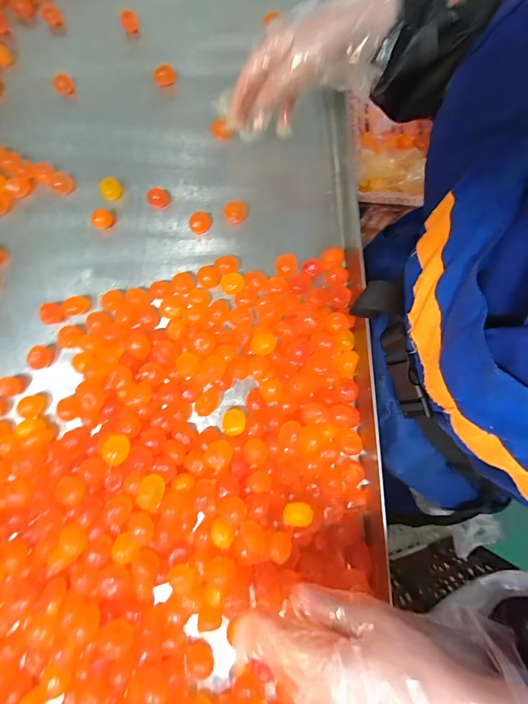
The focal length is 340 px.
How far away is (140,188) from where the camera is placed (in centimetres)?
39.9

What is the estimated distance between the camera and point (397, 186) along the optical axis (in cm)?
74.5

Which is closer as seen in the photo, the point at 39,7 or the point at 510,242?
the point at 510,242

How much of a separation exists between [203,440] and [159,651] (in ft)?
0.61

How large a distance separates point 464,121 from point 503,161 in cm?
7.2

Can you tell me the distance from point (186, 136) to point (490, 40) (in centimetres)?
31.7

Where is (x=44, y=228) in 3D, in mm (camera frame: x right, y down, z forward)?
(-272, -155, 386)

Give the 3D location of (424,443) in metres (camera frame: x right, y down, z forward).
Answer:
(0.143, 0.078, 0.340)

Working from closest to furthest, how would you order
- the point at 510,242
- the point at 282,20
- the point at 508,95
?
the point at 510,242 → the point at 508,95 → the point at 282,20

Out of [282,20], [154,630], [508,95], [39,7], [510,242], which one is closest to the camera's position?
[510,242]

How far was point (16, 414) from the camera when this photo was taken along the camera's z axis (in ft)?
1.14

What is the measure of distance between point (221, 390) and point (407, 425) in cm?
18.0

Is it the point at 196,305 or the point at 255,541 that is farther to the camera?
the point at 196,305

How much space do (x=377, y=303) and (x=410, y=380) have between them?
0.07m

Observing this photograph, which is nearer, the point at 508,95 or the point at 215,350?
the point at 508,95

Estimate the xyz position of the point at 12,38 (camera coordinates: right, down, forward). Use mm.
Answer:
(-360, -449, 414)

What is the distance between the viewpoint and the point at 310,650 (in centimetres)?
24.6

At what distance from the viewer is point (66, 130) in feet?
1.33

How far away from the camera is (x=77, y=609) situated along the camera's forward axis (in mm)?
321

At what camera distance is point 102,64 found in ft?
1.34

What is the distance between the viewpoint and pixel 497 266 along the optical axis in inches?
8.19

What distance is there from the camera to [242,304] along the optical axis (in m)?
0.38

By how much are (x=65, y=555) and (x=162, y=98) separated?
0.54 m
